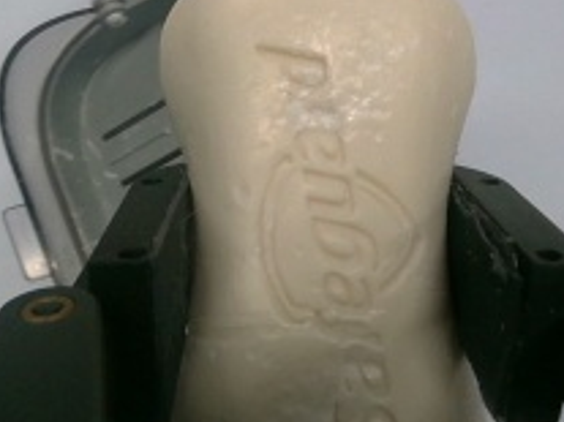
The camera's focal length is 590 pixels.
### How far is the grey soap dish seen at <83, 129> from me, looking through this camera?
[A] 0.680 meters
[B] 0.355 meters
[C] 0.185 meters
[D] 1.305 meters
C

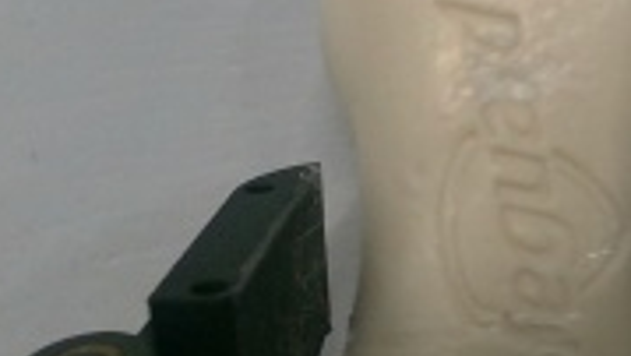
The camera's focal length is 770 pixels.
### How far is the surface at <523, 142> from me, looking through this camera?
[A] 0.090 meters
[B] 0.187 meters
A

